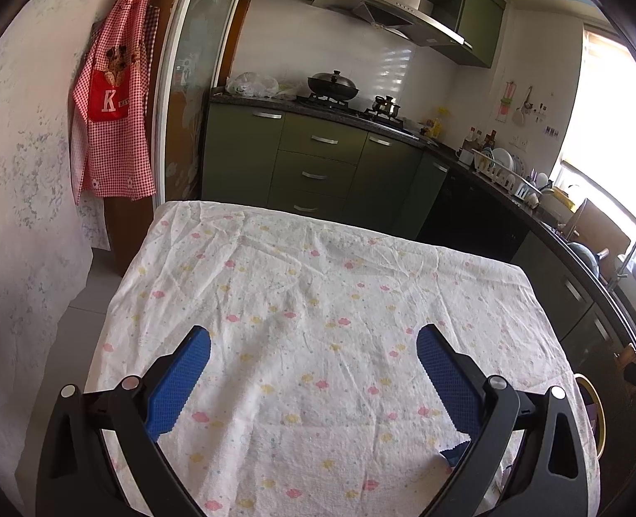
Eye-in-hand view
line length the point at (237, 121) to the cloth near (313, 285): 122.4 cm.
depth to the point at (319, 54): 136.5 cm.
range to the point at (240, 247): 25.2 cm.
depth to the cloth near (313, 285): 25.2 cm.
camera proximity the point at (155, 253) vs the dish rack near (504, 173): The point at (155, 253).
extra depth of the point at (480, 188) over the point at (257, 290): 77.8 cm.
